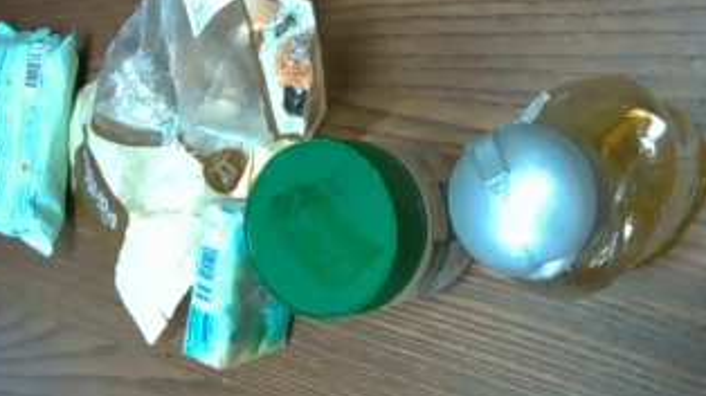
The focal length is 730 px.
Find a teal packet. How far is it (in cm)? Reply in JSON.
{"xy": [14, 196], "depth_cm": 42.9}
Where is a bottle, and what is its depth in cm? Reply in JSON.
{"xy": [354, 250], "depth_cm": 25.7}
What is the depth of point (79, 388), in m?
0.451
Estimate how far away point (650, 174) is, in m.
0.173
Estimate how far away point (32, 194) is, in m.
0.421
